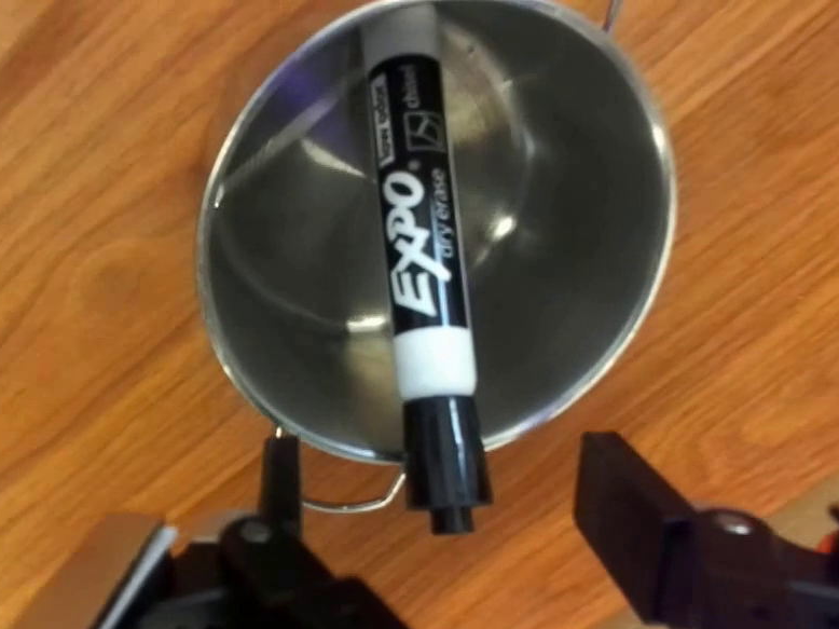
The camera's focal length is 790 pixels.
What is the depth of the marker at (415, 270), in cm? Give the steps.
Actual size ~ 1.8 cm
Endpoints: (388, 274), (465, 265)
Size in pixels = sqrt((465 - 388)**2 + (274 - 265)**2) = 78 px
Depth = focal length * actual size / size in pixels = 790 * 1.8 / 78 = 18.2 cm
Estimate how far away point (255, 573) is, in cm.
11.4
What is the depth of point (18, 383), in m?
0.237
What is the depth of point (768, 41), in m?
0.215
